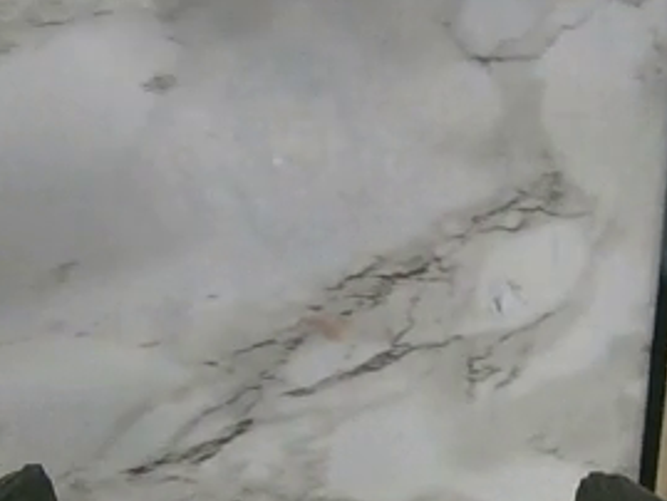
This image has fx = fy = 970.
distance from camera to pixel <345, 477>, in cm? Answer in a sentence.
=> The depth of pixel <345, 477> is 24.2 cm.
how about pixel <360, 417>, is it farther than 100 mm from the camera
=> yes
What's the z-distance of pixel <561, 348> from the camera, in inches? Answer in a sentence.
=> From the lens, pixel <561, 348> is about 10.3 in away.
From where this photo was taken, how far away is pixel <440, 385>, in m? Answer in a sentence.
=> Pixel <440, 385> is at a depth of 0.247 m.
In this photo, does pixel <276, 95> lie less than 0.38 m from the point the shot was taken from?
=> yes
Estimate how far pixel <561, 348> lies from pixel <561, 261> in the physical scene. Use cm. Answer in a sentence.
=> The estimated distance from pixel <561, 348> to pixel <561, 261> is 2.6 cm.
